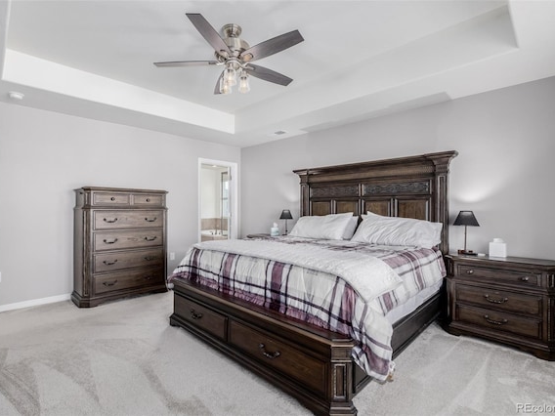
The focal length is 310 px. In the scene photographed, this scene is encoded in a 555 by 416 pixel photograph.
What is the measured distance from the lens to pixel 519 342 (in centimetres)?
272

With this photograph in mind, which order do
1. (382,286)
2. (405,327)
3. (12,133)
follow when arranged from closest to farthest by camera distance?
(382,286) → (405,327) → (12,133)

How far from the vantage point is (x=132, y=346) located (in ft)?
8.72

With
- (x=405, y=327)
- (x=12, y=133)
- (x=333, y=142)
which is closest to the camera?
(x=405, y=327)

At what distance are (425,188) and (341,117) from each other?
1.42 meters

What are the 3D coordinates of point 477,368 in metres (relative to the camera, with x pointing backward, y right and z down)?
(-2.42, 1.53, 1.24)

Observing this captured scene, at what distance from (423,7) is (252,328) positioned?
9.32 ft

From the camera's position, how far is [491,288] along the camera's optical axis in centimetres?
289

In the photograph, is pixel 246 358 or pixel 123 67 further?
pixel 123 67

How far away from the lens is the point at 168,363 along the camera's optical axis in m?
2.37

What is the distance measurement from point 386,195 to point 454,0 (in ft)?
7.02

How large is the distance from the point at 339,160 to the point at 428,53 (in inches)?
76.9

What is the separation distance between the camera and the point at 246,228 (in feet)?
19.8

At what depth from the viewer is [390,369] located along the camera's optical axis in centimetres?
174

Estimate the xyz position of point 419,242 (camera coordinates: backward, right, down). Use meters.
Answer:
(-3.24, 1.47, 0.36)

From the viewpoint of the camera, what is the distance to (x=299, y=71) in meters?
3.55

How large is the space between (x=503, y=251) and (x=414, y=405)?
188 cm

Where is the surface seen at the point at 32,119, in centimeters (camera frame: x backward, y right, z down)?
(-371, -305, -110)

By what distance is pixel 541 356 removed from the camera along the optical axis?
8.50ft

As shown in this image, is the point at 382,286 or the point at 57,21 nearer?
the point at 382,286

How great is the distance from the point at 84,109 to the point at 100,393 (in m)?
3.28

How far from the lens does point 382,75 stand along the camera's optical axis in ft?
10.6

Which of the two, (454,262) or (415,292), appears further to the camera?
(454,262)
